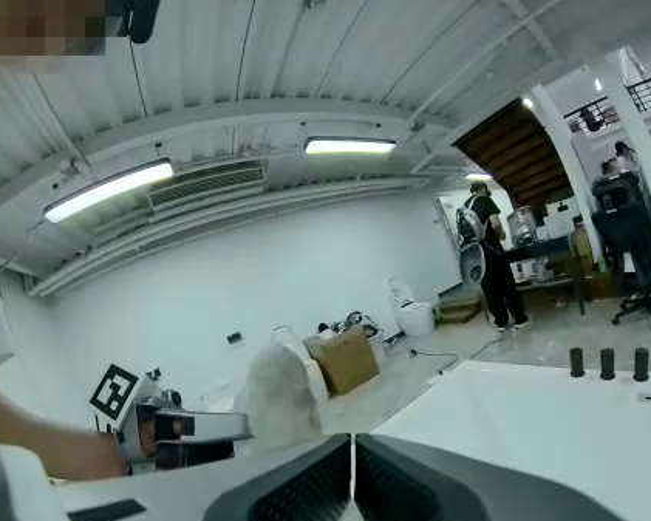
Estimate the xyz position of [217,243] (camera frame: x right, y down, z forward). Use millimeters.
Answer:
(-1391, -252, 3001)

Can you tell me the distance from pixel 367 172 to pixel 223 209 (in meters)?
2.233

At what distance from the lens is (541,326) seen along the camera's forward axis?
68.19 inches

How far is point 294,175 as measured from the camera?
3302 mm

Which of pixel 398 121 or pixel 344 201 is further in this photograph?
pixel 344 201

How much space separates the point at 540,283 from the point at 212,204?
154.56 inches

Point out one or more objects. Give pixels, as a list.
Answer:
- tub (636, 441)

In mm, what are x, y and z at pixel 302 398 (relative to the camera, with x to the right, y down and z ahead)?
(-28, 143, 220)

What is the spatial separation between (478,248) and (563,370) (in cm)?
181.1

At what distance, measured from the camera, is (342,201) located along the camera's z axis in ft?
12.557

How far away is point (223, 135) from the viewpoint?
2128mm

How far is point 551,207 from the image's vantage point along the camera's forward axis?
2.573m

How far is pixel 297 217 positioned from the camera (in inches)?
136.93

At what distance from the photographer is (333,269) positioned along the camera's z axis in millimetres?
3423

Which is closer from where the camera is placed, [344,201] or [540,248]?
[540,248]

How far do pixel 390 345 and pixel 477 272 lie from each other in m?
1.768

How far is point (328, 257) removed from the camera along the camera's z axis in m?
3.457
